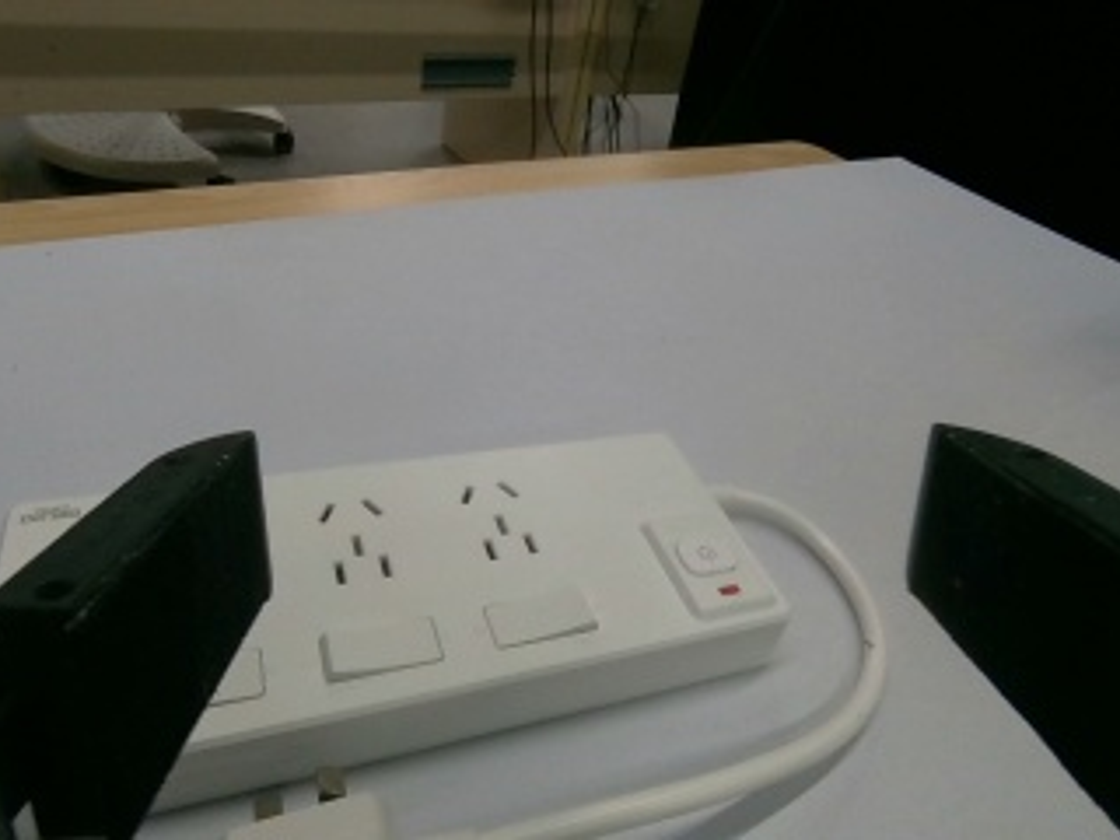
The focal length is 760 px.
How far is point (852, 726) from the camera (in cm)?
21.2
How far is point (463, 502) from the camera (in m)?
0.238
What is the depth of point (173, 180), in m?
1.615
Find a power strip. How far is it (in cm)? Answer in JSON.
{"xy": [519, 586], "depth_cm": 21.5}
